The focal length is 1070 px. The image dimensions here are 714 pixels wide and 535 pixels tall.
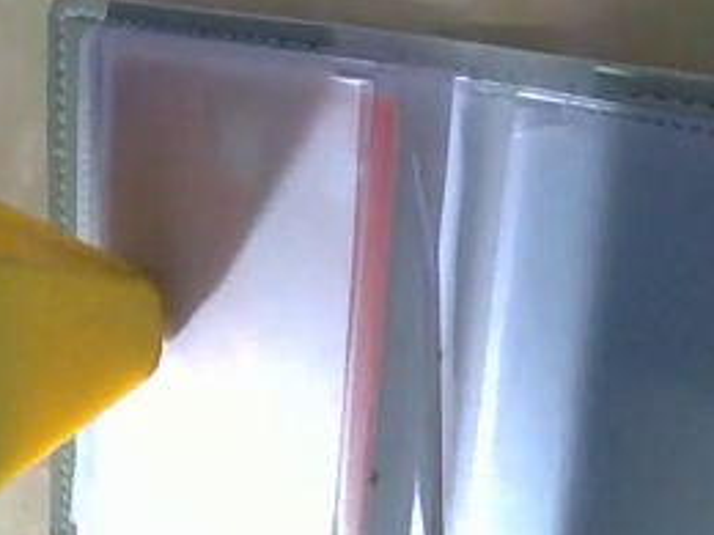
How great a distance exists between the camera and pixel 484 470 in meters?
0.14

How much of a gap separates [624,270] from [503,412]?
0.03 meters

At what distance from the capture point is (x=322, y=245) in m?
0.15

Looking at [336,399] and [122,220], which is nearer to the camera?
[336,399]

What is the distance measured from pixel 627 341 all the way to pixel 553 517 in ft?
0.09

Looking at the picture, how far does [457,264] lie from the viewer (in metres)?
0.14

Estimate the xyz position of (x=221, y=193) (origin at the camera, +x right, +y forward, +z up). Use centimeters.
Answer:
(-2.0, 15.8, 1.1)

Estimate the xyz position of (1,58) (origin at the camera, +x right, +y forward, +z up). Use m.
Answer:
(-0.067, 0.207, 0.040)

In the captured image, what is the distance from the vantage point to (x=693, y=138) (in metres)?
0.11

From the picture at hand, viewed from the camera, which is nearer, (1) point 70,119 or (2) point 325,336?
(2) point 325,336

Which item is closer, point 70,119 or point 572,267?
point 572,267

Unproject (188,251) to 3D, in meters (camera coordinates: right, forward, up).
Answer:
(-0.026, 0.165, 0.003)

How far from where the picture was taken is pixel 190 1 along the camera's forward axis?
0.560ft

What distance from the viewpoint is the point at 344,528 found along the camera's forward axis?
6.13 inches

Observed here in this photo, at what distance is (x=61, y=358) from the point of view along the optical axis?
0.486 feet

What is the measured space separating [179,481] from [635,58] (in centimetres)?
10.0

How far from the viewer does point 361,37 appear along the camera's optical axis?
0.486ft

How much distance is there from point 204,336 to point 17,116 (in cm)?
6.9

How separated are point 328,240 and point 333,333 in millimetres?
13

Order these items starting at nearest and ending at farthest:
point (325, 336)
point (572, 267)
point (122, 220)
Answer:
1. point (572, 267)
2. point (325, 336)
3. point (122, 220)

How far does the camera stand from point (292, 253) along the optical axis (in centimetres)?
15.2

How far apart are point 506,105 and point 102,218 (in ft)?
0.26

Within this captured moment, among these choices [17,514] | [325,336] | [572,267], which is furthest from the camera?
[17,514]
